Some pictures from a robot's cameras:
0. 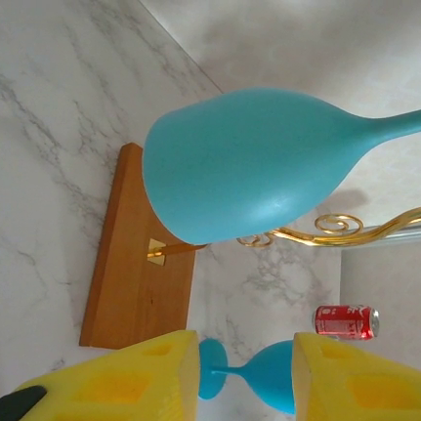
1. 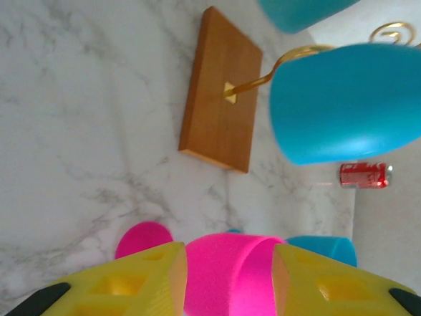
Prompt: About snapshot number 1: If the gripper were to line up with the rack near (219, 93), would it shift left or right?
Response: left

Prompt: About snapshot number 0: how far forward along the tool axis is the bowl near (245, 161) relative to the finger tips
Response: 0.102 m

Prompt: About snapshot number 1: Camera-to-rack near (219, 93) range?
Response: 0.386 m

